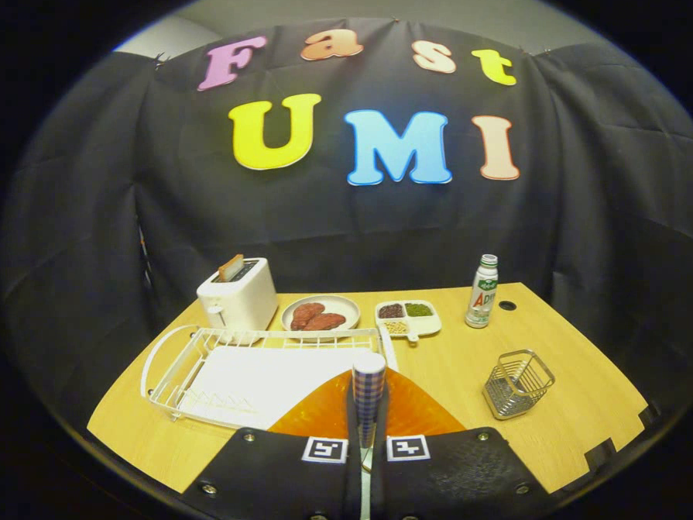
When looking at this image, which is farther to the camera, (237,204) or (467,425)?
(237,204)

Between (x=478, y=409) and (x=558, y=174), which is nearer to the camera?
(x=478, y=409)

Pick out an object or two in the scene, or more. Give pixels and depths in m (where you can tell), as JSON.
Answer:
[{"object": "table", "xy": [565, 440]}, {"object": "small bottle", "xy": [482, 291], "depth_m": 0.502}, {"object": "orange plate", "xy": [415, 413], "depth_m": 0.085}, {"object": "white toaster", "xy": [239, 294], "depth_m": 0.483}, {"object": "white wire dish rack", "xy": [178, 362]}, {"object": "divided snack tray", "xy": [409, 318], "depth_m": 0.584}]

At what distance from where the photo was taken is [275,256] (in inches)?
32.85

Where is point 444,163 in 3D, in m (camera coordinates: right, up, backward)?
(0.326, 0.384, -0.770)

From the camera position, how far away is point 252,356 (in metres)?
0.468

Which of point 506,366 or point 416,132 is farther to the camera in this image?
point 416,132

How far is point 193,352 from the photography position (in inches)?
18.16

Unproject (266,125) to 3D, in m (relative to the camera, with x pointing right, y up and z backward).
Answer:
(-0.279, 0.520, -0.713)

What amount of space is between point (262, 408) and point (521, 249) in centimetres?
105.4

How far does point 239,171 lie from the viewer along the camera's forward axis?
75.1 centimetres

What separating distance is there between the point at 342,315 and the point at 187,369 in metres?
0.409

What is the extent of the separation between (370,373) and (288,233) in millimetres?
772

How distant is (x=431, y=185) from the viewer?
791 mm

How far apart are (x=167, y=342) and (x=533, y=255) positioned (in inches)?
52.65

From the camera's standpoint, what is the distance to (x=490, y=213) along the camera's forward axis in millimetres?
817

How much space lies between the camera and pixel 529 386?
0.287m

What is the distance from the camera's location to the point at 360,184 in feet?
2.575
